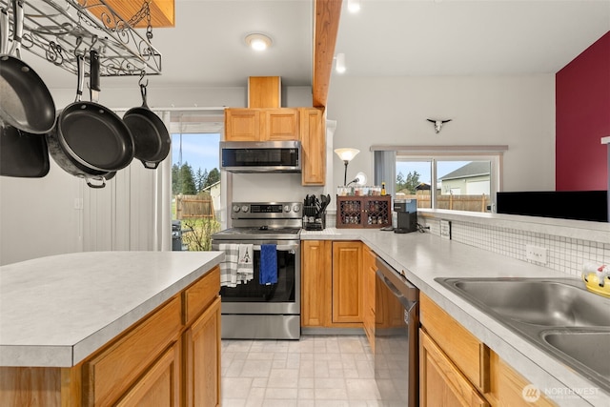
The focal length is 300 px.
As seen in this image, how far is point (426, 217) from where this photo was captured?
2.51 m

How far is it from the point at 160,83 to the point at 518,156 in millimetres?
4583

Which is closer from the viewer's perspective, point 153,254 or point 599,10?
point 153,254

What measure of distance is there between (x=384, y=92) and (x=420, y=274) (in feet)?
10.7

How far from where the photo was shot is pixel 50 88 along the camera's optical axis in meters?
3.67

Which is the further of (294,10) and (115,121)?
(294,10)

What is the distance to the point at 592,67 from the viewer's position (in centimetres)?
340

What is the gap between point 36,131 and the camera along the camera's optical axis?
0.88 meters

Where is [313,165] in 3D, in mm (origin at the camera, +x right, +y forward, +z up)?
(86, 3180, 405)

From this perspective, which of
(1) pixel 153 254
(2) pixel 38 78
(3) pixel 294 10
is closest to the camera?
(2) pixel 38 78

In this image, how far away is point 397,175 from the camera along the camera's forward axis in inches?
159

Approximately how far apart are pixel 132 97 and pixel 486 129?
4.51 metres

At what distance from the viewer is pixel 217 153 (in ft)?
12.2

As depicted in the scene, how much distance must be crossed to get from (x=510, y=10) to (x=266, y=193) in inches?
120

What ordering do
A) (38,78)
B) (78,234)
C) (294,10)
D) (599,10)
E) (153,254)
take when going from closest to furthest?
(38,78)
(153,254)
(294,10)
(599,10)
(78,234)

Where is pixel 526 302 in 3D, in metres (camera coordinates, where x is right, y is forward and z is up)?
(0.77, 1.04, -0.34)

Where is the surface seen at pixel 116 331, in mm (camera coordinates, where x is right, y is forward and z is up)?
(-434, 689, -294)

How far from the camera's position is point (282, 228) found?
3.33 m

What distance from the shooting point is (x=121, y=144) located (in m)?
1.31

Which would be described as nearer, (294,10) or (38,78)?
(38,78)

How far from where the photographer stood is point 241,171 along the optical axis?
3107mm

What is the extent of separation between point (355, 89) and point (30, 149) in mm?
3501

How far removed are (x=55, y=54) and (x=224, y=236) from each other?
5.50 ft
